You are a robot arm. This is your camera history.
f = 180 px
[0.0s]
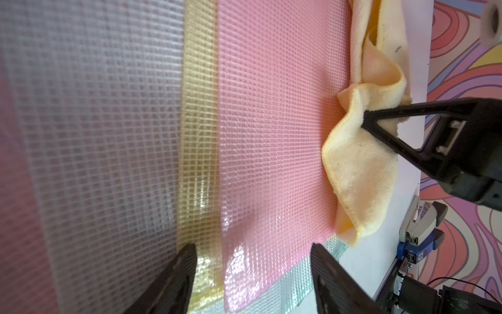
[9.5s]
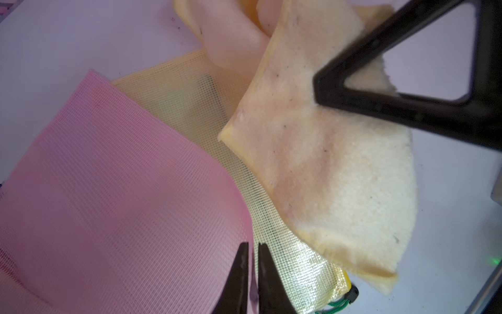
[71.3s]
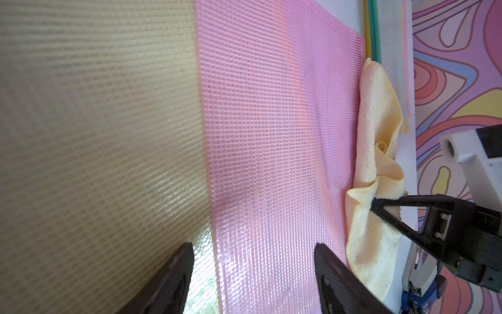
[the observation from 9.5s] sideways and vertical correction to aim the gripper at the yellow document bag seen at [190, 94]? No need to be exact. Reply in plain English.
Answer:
Needs 3 inches to the left and 2 inches up to point at the yellow document bag seen at [190, 94].
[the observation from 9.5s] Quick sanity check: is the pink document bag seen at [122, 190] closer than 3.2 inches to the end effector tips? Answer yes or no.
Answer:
no
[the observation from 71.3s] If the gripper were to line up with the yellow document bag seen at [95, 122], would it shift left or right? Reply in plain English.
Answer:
Left for the yellow document bag seen at [95, 122].
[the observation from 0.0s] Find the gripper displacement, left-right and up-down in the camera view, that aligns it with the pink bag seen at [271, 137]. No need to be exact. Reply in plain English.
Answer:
Translate 1 inch to the right and 2 inches up.
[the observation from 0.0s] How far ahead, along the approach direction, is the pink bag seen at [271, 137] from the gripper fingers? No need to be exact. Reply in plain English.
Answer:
The pink bag seen at [271, 137] is 2 inches ahead.
